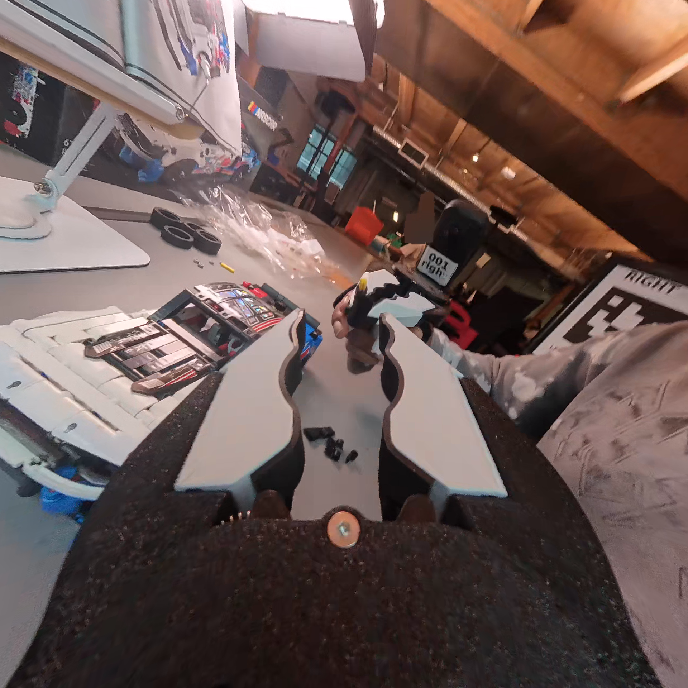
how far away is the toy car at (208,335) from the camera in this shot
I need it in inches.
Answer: 8.7
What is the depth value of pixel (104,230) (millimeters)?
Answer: 350
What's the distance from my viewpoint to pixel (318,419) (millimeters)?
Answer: 300
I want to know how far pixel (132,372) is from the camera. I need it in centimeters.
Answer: 16.1
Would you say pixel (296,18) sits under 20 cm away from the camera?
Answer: no
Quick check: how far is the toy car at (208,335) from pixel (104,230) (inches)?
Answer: 10.3
